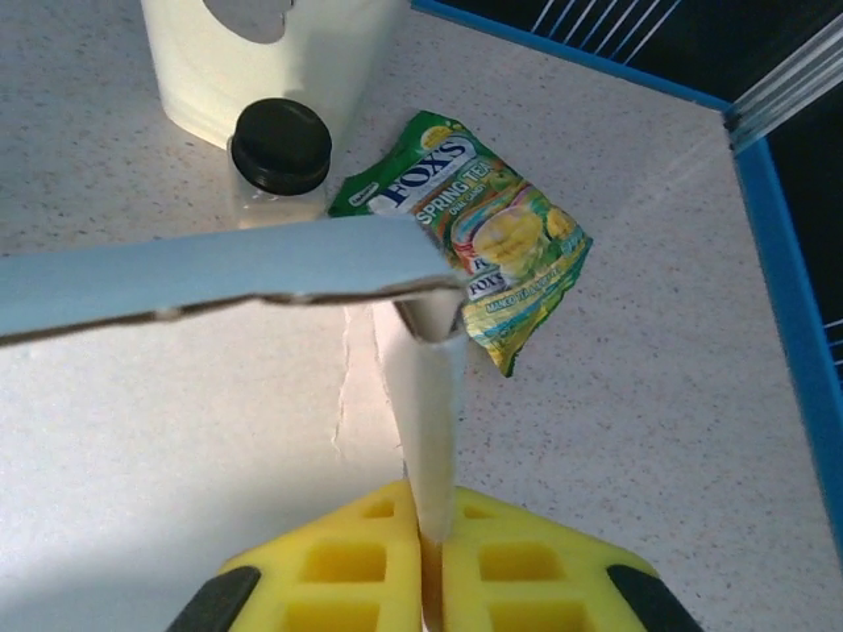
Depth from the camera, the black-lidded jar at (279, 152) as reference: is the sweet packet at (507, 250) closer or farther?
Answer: Farther.
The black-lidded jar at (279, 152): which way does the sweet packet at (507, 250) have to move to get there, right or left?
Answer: Left.
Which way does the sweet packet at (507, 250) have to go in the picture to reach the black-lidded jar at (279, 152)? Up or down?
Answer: Up.
